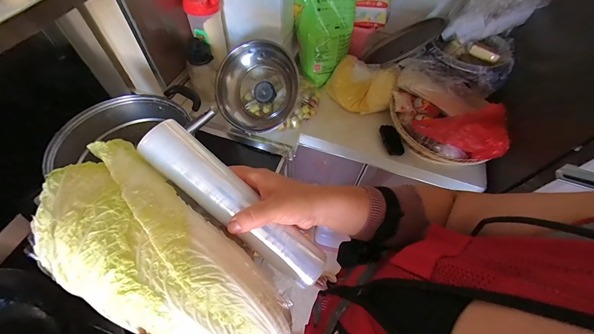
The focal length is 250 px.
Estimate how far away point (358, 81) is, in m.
0.809
